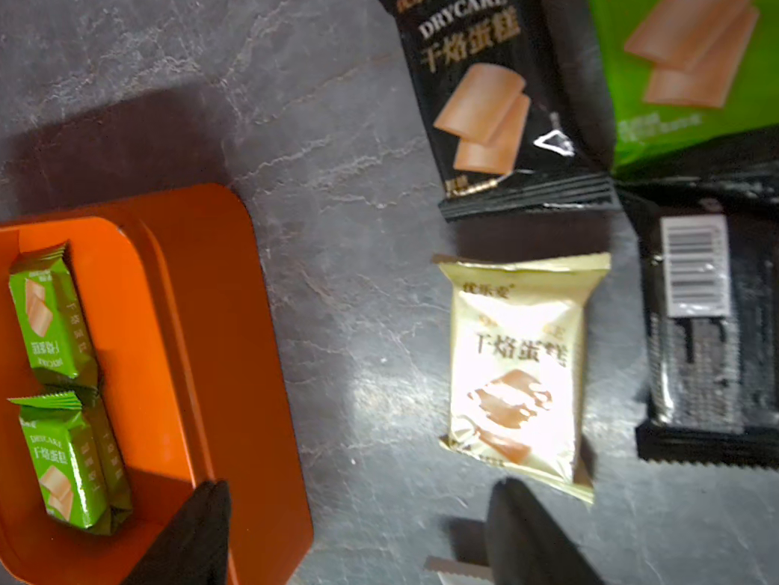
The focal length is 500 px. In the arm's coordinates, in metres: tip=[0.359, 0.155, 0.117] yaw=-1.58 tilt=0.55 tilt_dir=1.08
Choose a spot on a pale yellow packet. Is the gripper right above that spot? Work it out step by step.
Pale yellow packet: pixel (518, 305)
Spot straight below the gripper: (482, 333)
Error right in the picture: about 0.011 m
Error up in the picture: about 0.012 m
Picture right, in the arm's axes = (cos(yaw), sin(yaw)) = (cos(-1.58), sin(-1.58)) = (-0.009, -1.000)
Picture up, in the arm's axes = (-sin(yaw), cos(yaw)) = (1.000, -0.009)
Move = error right * picture right + error up * picture up = 0.011 * (-0.009, -1.000) + 0.012 * (1.000, -0.009) = (0.012, -0.011) m
New position = tip + move = (0.359, 0.155) + (0.012, -0.011) = (0.371, 0.144) m
Distance to move = sqrt(0.012^2 + (-0.011)^2) = 0.016 m
Lined up (within 0.02 m)? 0.016 < 0.02, so yes
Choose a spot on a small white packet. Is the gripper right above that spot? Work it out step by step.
Small white packet: pixel (468, 583)
Spot straight below the gripper: (482, 333)
Error right in the picture: about 0.000 m
Error up in the picture: about -0.098 m
Picture right, in the arm's axes = (cos(yaw), sin(yaw)) = (cos(-1.58), sin(-1.58)) = (-0.009, -1.000)
Picture up, in the arm's axes = (-sin(yaw), cos(yaw)) = (1.000, -0.009)
Move = error right * picture right + error up * picture up = 0.000 * (-0.009, -1.000) + (-0.098) * (1.000, -0.009) = (-0.098, 0.001) m
New position = tip + move = (0.359, 0.155) + (-0.098, 0.001) = (0.261, 0.156) m
Distance to move = sqrt((-0.098)^2 + 0.001^2) = 0.098 m
Lined up (within 0.02 m)? 0.098 >= 0.02, so no
